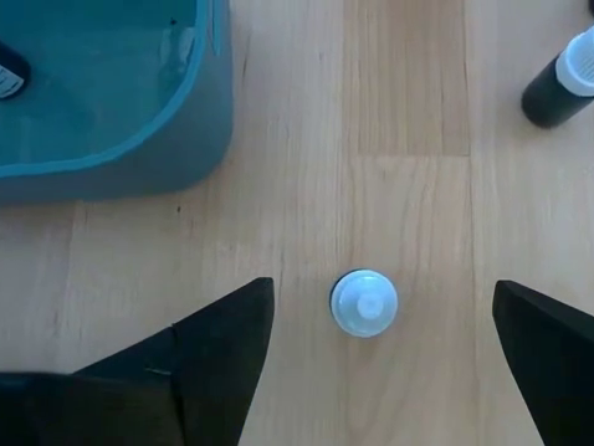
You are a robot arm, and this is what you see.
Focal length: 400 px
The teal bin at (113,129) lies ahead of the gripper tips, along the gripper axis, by 5.0 centimeters.
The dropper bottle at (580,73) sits 8.7 centimeters from the gripper's fingertips.
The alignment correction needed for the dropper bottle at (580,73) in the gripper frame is 5.9 centimeters right and 5.7 centimeters up.
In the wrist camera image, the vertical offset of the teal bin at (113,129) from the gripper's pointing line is 3.9 centimeters up.
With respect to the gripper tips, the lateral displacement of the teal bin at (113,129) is 9.3 centimeters left.
